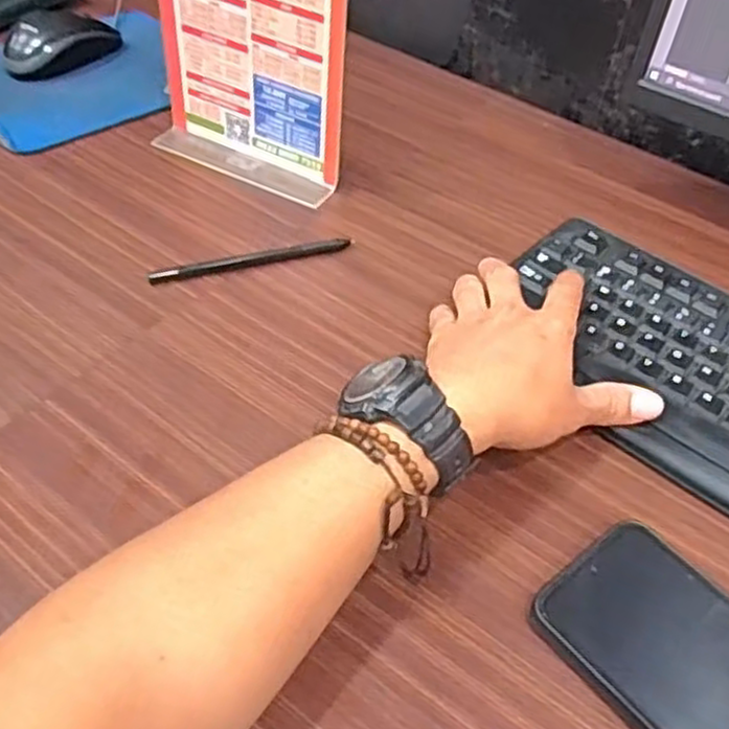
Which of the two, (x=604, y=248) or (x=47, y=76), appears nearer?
(x=604, y=248)

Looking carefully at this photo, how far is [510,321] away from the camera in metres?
0.401

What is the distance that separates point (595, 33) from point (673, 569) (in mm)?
492

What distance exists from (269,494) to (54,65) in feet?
1.714

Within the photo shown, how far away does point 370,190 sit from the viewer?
0.590 meters

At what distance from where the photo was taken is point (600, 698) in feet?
1.082

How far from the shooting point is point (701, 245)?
1.927 feet

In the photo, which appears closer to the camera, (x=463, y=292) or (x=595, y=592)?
(x=595, y=592)

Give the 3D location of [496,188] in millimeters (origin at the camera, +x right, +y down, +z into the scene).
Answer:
(106, -140, 616)

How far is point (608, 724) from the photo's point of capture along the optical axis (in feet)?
1.059

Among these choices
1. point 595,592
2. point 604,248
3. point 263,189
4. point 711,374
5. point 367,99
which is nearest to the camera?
point 595,592

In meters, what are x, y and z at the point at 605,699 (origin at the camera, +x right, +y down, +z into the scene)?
(0.105, 0.145, 0.329)

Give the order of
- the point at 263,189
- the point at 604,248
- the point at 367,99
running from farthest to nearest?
the point at 367,99
the point at 263,189
the point at 604,248

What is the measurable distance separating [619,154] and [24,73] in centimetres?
50.7

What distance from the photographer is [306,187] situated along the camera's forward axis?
1.920 ft

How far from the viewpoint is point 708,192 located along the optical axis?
0.627 metres

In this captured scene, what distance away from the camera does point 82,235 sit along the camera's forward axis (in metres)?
0.517

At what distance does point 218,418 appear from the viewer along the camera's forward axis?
42.2 centimetres

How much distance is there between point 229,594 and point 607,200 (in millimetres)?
469

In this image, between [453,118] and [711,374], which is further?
[453,118]

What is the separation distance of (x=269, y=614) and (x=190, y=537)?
42mm

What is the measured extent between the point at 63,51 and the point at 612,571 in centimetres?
61.4

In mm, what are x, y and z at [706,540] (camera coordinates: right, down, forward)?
(175, 90, 389)
